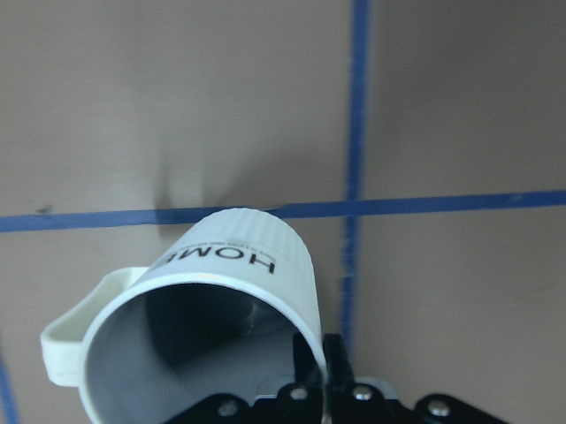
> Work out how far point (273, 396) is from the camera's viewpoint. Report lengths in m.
Maybe 0.117 m.
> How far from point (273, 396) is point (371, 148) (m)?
Around 0.173 m, point to point.
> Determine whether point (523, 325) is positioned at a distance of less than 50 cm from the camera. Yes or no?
yes
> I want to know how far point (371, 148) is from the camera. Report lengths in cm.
25.2 cm or so.
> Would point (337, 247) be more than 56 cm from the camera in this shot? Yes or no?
no
